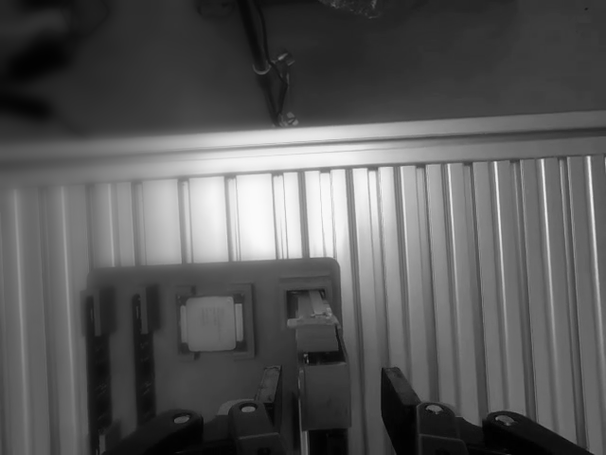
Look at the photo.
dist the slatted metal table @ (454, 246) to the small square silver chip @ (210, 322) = 21 cm
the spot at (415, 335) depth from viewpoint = 31 cm
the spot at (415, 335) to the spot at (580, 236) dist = 16 cm
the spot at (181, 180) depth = 31 cm
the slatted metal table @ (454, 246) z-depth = 31 cm
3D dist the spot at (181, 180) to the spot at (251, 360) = 16 cm
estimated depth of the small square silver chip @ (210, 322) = 28 cm
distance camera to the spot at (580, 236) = 31 cm
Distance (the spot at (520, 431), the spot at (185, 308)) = 24 cm
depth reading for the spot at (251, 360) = 30 cm
